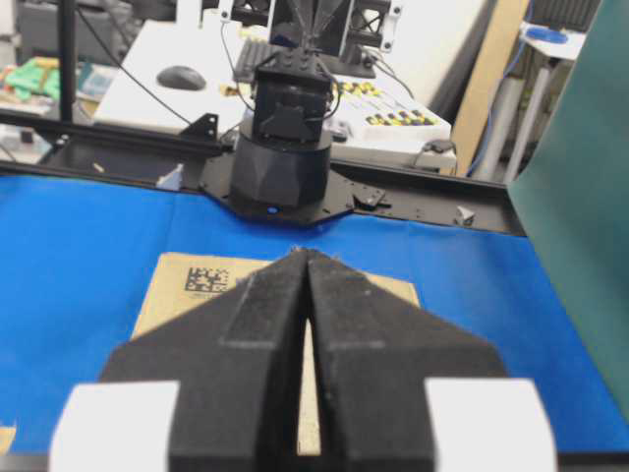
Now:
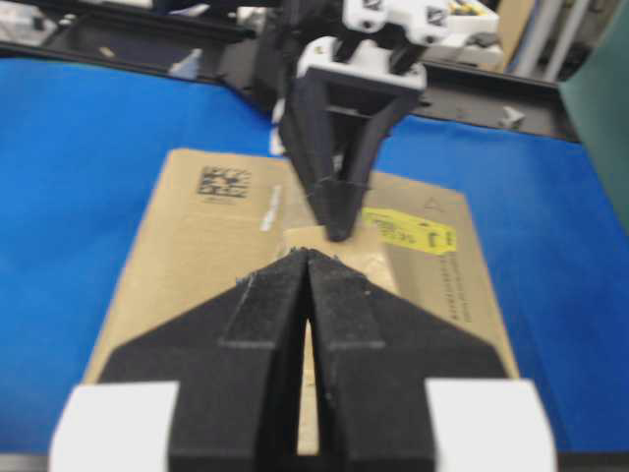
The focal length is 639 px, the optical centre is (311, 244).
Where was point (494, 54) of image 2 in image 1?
[450, 158]
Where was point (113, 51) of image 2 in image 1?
[104, 167]
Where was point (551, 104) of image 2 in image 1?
[502, 203]
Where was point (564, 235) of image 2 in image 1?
[512, 319]
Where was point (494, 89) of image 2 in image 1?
[448, 191]
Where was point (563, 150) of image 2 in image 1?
[510, 244]
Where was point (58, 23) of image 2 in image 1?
[54, 143]
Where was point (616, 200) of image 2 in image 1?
[558, 286]
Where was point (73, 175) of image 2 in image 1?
[70, 279]
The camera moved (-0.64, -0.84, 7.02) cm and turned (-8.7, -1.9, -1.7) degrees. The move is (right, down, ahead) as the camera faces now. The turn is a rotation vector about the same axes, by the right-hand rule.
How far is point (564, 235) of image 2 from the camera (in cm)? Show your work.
Same point in image 1: (512, 319)
Lens distortion: small
With the camera's turn undone = (512, 319) rotated by (8.7, 1.9, 1.7) degrees = (533, 228)
Shift in x = 533 - 564 = -31 px
Pixels from centre = 533 - 311 = 222 px
Depth = (focal length * move right - pixels from centre * move ahead) / shift = (639 * (-0.64) - 222 * 7.02) / (-31) = (-408.96 - 1558.44) / (-31) = -1967.4 / (-31) = 63.5 cm
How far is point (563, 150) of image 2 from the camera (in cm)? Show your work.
Same point in image 1: (510, 244)
Lens distortion: small
With the camera's turn undone = (510, 244) rotated by (8.7, 1.9, 1.7) degrees = (537, 152)
Shift in x = 537 - 563 = -26 px
Pixels from centre = 537 - 311 = 226 px
Depth = (focal length * move right - pixels from centre * move ahead) / shift = (639 * (-0.64) - 226 * 7.02) / (-26) = (-408.96 - 1586.52) / (-26) = -1995.48 / (-26) = 76.7 cm
